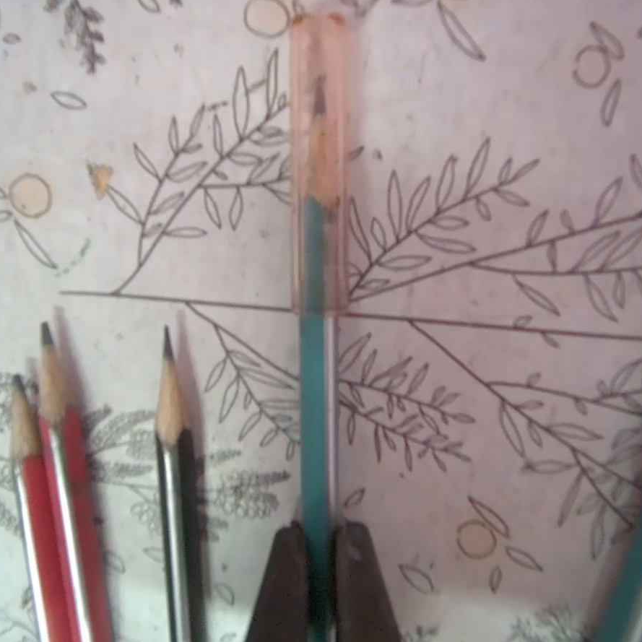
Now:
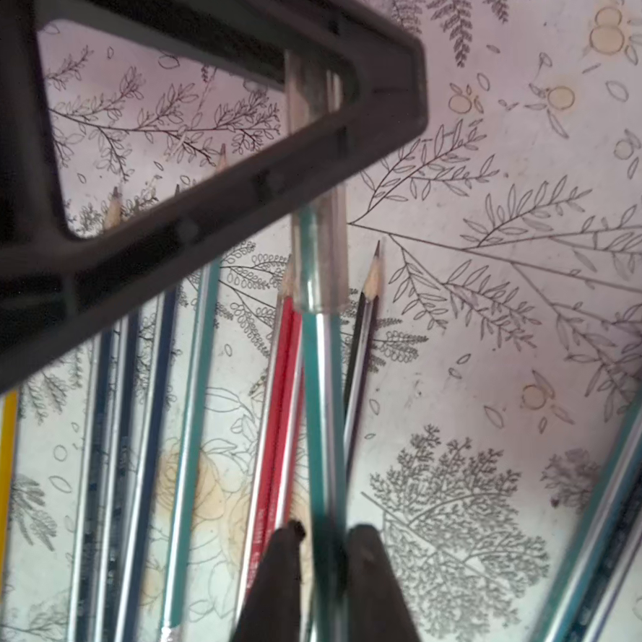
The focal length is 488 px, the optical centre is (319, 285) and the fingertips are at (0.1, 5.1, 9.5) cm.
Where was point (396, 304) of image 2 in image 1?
[225, 425]
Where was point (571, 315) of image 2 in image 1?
[523, 397]
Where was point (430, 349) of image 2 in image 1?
[296, 490]
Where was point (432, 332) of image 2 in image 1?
[295, 462]
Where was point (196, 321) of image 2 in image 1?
out of view
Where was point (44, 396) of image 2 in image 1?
out of view
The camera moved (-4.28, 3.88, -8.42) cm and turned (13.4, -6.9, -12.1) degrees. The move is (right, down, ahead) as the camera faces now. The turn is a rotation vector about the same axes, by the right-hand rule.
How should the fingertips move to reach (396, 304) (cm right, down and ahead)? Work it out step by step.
In image 1: (225, 425)
Lens distortion: small
Without the rotation = (225, 425) rotated by (-13.4, 6.9, 12.1) degrees = (237, 535)
Parallax in y = 535 - 304 = 231 px
Pixels from centre = 535 - 285 = 250 px
Depth = (focal length × move down - pixels from centre × move ahead) / parallax = (488 × 3.88 - 250 × (-8.42)) / 231 = (1893.44 - (-2105)) / 231 = 3998.44 / 231 = 17.3 cm
Right of the camera = (x - centre x) × depth / focal length = (396 - 319) × 17.3 / 488 = 2.7 cm
Down from the camera = (y - centre y) × depth / focal length = (304 - 285) × 17.3 / 488 = 0.7 cm
From the fingertips = (right, down, depth) - fingertips = (2.7, 0.7, 17.3) - (0.1, 5.1, 9.5) = (2.6, -4.4, 7.8) cm
Between the fingers? no
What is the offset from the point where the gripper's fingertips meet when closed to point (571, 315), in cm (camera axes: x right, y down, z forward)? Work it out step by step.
In image 1: (523, 397)
Lens distortion: small
Without the rotation = (523, 397) rotated by (-13.4, 6.9, 12.1) degrees = (575, 593)
Parallax in y = 593 - 315 = 278 px
Pixels from centre = 593 - 285 = 308 px
Depth = (focal length × move down - pixels from centre × move ahead) / parallax = (488 × 3.88 - 308 × (-8.42)) / 278 = (1893.44 - (-2593.36)) / 278 = 4486.8 / 278 = 16.1 cm
Right of the camera = (x - centre x) × depth / focal length = (571 - 319) × 16.1 / 488 = 8.3 cm
Down from the camera = (y - centre y) × depth / focal length = (315 - 285) × 16.1 / 488 = 1.0 cm
From the fingertips = (right, down, depth) - fingertips = (8.3, 1.0, 16.1) - (0.1, 5.1, 9.5) = (8.2, -4.1, 6.6) cm
Between the fingers? no
